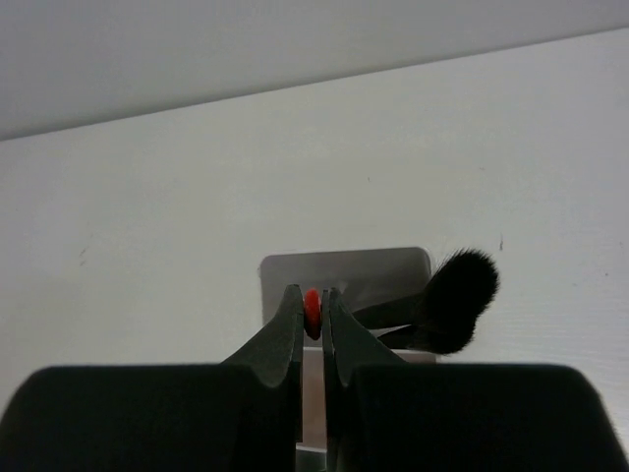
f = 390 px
The depth of point (597, 218) is two hundred ninety millimetres.
From where the picture was taken, point (456, 133) is about three hundred sixty-four millimetres away.
Point (244, 307) sits three hundred sixty-four millimetres from the camera.
The vector from point (574, 192) to point (49, 207) has a length of six hundred thirty-three millimetres.
The estimated depth of point (49, 207) from the camera is five hundred forty-two millimetres.
Of point (429, 60) and point (574, 192), the one sitting further away is point (429, 60).
